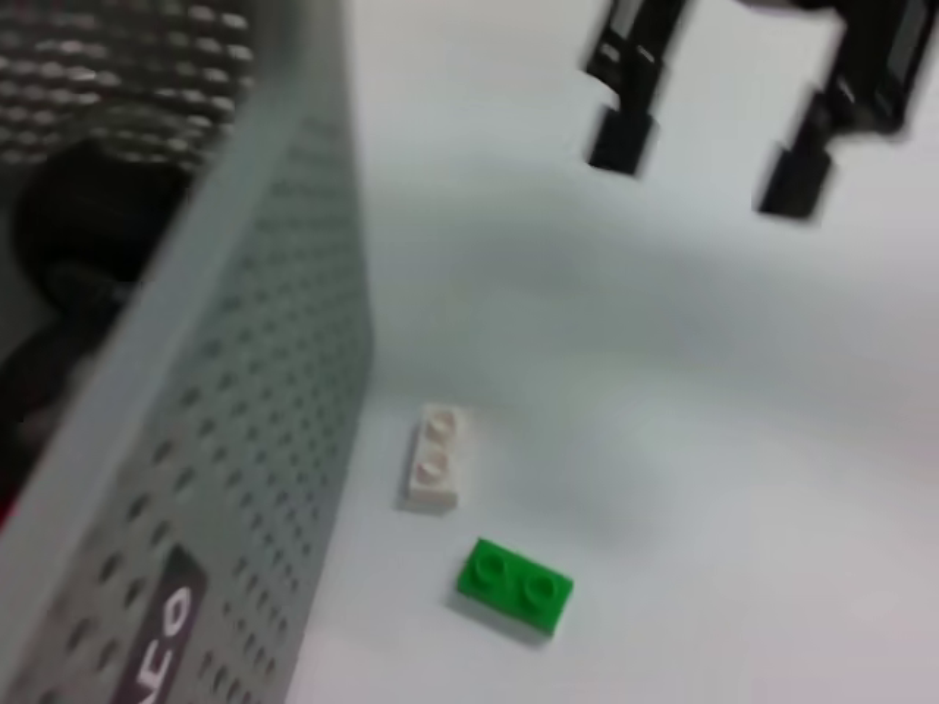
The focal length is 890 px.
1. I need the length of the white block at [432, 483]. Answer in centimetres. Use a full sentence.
The longest visible dimension of the white block at [432, 483] is 3 cm.
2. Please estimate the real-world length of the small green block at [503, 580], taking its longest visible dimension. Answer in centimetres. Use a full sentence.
The length of the small green block at [503, 580] is about 3 cm.
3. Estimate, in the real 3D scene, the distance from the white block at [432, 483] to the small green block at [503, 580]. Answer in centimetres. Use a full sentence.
Between the white block at [432, 483] and the small green block at [503, 580], the distance is 4 cm.
